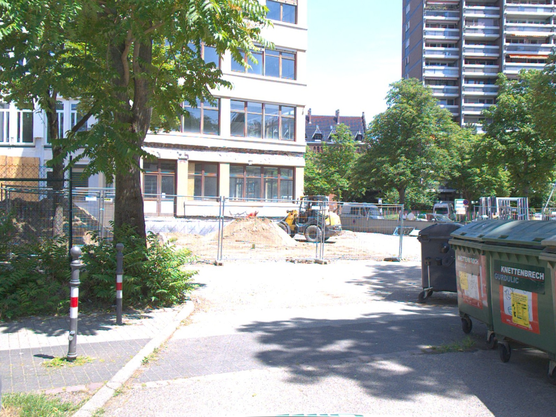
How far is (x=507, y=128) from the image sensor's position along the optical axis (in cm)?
3895

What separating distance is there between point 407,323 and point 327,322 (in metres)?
1.16

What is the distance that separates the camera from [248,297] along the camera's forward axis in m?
10.7

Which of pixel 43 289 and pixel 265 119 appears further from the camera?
pixel 265 119

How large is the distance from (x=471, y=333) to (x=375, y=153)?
4491cm

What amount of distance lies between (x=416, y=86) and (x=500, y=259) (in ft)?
158

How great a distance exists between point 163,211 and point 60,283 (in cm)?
2750

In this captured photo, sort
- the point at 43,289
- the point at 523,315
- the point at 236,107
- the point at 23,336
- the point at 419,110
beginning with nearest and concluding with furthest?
the point at 523,315, the point at 23,336, the point at 43,289, the point at 236,107, the point at 419,110

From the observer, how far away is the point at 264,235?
28057 millimetres

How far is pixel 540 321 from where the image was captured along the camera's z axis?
537 cm

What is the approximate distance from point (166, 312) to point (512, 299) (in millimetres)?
4920

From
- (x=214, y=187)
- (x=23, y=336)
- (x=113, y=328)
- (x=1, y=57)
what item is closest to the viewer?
(x=23, y=336)

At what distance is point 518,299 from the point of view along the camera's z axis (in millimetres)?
5651

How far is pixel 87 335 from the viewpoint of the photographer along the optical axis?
247 inches

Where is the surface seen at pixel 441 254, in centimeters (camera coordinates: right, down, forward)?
(302, 82, 1028)

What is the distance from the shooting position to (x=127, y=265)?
28.8ft

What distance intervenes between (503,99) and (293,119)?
14.6 metres

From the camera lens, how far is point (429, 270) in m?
10.3

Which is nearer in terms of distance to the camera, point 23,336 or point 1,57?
point 23,336

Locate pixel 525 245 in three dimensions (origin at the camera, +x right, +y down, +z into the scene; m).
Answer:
(2.44, 0.35, 5.50)

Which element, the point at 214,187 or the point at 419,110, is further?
the point at 419,110

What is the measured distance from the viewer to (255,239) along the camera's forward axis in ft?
91.4

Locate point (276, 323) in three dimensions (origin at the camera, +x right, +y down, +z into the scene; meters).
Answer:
(-0.03, 1.59, 8.12)
